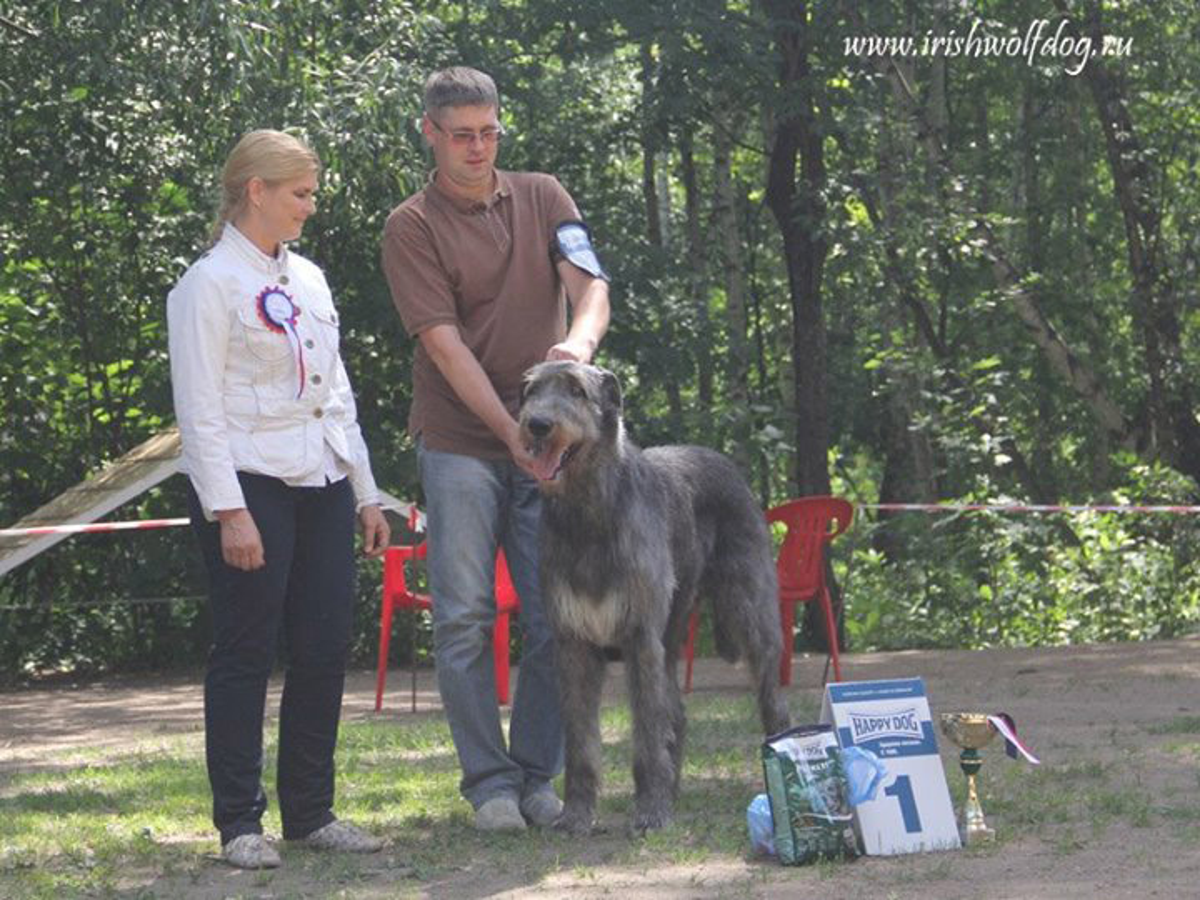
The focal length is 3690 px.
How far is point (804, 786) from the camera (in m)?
9.40
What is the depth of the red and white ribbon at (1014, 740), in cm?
990.1
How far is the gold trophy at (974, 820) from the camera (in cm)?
981.4
